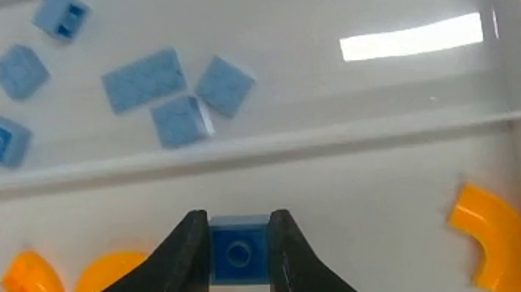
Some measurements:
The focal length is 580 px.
Is a finger opening of 1.2 inches too small for the small light blue lego located at x=156, y=77?
A. No
B. Yes
A.

Looking at the picture, would you say the curved orange lego located at x=482, y=216 is left or right of the small light blue lego located at x=156, y=77?
A. left
B. right
B.

Down or up: in the picture, where is the small light blue lego located at x=156, y=77 compared with the curved orange lego located at x=482, y=216?
A. down
B. up
B.

Should the small light blue brick located at x=18, y=71 go left or right if it is to be horizontally centred in this photo?
A. right
B. left
A.

In the camera image, is the curved orange lego located at x=482, y=216 up or down from the small light blue brick located at x=18, y=71?
A. up
B. down
B.

